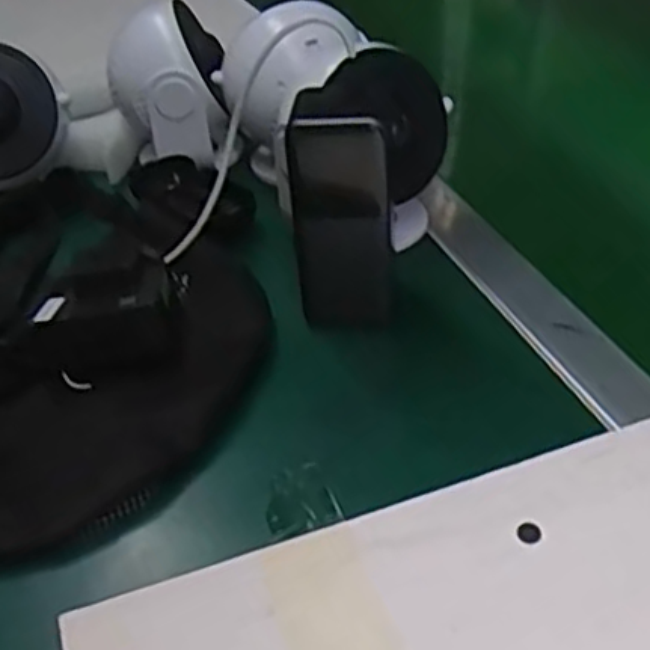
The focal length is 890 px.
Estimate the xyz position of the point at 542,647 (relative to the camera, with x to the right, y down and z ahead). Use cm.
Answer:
(8.7, 13.0, 36.2)

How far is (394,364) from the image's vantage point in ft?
1.68

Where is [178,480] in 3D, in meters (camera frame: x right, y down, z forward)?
(-0.072, 0.077, 0.437)

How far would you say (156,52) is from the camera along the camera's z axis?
26.79 inches

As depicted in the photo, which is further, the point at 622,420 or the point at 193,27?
the point at 193,27

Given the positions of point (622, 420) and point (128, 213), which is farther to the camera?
point (128, 213)

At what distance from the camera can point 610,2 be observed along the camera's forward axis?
1.79m

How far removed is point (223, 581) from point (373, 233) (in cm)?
20.8

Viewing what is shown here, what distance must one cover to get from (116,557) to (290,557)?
3.16 inches

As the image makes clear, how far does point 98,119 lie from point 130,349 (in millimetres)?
300

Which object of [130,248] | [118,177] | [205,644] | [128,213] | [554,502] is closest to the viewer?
[205,644]

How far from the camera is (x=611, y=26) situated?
182.5cm

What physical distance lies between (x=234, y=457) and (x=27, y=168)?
0.34 meters

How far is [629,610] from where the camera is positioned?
37.5 cm

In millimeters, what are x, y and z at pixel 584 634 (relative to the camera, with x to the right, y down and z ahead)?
(105, 125, 366)

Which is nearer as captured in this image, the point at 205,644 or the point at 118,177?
the point at 205,644

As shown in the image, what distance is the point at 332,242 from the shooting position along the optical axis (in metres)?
0.50

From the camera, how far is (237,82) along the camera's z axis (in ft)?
2.19

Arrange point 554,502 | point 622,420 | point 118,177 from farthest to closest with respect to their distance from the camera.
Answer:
point 118,177, point 622,420, point 554,502

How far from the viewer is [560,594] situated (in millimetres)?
380

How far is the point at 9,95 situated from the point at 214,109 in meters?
0.15

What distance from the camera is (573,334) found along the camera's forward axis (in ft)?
1.73

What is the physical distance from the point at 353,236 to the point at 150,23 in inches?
10.81
